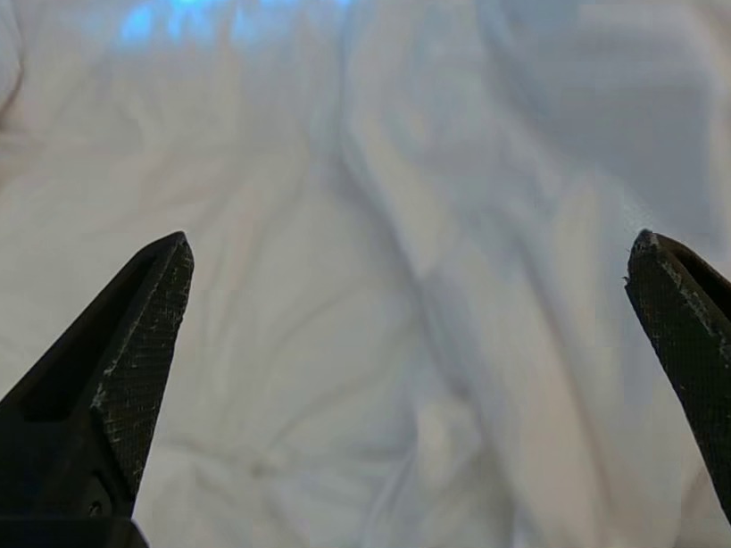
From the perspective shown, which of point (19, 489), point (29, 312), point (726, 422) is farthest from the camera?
point (29, 312)

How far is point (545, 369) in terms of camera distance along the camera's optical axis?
33.6 centimetres

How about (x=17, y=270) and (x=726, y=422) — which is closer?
(x=726, y=422)

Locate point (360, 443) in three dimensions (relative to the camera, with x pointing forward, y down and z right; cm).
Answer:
(42.1, 12.3, -0.4)

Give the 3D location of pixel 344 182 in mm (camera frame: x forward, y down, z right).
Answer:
(520, -82, -19)

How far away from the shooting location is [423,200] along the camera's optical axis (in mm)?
421

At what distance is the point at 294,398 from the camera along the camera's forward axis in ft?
1.426

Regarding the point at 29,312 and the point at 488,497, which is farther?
the point at 29,312

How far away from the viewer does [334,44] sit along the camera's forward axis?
65.6cm

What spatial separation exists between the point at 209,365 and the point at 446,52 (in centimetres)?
31.8

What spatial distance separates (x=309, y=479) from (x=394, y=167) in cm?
24.0

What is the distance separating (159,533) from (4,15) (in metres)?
0.688

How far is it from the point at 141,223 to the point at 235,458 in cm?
23.8

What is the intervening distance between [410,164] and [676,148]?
18.0 cm

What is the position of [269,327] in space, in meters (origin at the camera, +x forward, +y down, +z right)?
(0.460, 0.043, -0.076)

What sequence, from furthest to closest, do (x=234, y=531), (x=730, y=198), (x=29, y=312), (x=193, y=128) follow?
(x=193, y=128)
(x=29, y=312)
(x=234, y=531)
(x=730, y=198)

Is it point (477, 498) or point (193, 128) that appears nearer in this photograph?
point (477, 498)

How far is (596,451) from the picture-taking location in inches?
12.00

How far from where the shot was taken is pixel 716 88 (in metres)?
0.330

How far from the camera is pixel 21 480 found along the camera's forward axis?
0.067 metres

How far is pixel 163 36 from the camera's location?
0.719m

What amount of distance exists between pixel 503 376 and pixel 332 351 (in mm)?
146

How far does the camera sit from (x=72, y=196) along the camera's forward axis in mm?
571
